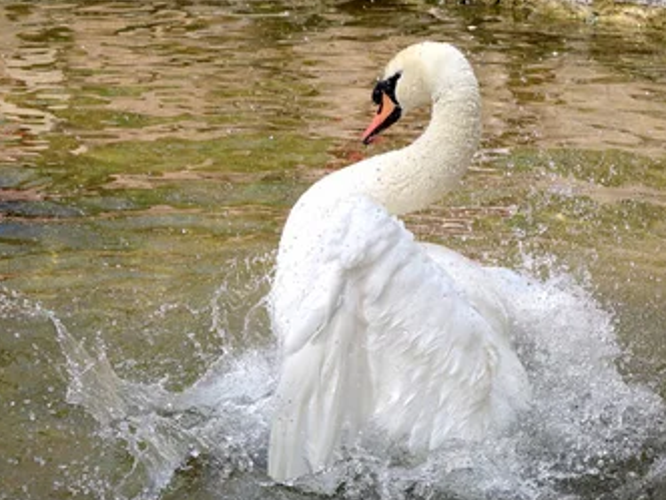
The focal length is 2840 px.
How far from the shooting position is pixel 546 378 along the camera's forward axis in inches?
348

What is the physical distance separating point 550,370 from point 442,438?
146 cm

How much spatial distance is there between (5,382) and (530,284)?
1.73 metres

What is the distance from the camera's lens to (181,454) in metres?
8.05

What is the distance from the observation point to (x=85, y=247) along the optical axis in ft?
37.5

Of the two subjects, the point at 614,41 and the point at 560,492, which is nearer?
the point at 560,492

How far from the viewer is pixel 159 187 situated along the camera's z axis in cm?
1307

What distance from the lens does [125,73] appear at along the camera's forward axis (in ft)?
57.9

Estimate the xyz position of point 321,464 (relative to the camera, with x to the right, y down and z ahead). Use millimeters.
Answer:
(-28, 543, 7182)

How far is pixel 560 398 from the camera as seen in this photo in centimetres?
866

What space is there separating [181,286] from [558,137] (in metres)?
4.93

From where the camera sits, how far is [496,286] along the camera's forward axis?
8781 millimetres

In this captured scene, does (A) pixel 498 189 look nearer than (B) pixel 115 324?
No

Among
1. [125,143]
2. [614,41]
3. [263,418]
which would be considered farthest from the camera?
[614,41]

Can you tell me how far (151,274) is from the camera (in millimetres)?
10880

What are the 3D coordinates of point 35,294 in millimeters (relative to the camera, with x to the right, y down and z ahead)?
(-1089, 162, 10409)

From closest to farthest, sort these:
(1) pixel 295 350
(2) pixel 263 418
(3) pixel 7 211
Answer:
(1) pixel 295 350
(2) pixel 263 418
(3) pixel 7 211

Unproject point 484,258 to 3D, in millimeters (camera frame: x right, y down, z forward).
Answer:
(614, 32, 11515)

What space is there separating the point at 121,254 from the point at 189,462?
3.37m

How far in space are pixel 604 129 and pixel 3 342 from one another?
6709 millimetres

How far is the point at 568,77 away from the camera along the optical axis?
18228mm

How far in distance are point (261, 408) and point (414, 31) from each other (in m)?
12.4
